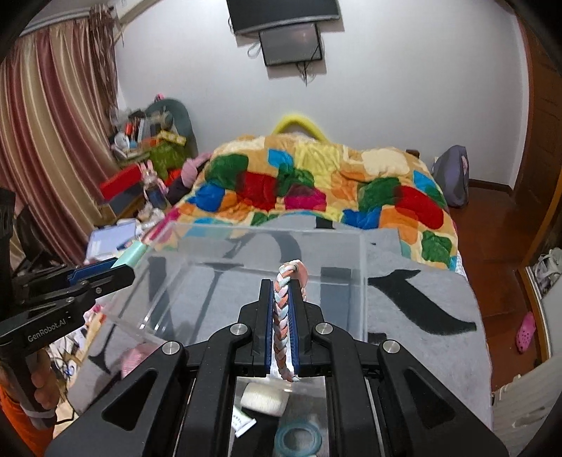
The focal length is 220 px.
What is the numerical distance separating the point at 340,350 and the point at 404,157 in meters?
0.832

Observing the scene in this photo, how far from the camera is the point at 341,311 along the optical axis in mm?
227

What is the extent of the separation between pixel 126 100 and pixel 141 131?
59.4 cm

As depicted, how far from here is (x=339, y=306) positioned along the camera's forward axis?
0.763ft

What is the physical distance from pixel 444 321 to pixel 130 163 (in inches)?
78.57

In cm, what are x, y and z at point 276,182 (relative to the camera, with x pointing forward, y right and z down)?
(71.6, 0.3, -17.0)

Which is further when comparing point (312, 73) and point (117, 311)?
point (312, 73)

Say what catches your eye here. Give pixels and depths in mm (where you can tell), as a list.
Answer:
- box (267, 242): 256 mm
- teal ring (298, 439)
- braided pink-and-white headband (282, 316)
- small tube (242, 423)
- tape roll (263, 397): 137 mm

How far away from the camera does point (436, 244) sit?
17.04 inches

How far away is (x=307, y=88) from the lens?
50.48 inches

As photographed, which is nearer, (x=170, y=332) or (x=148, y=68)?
(x=170, y=332)

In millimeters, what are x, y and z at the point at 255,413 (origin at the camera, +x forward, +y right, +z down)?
(151, -19, 170)

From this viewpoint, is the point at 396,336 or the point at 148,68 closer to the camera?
the point at 396,336

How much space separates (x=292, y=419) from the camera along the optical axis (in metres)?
0.143

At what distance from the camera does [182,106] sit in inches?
57.12

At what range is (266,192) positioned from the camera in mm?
708

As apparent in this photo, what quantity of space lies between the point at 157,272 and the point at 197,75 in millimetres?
1734

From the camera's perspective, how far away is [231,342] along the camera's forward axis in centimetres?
6.9
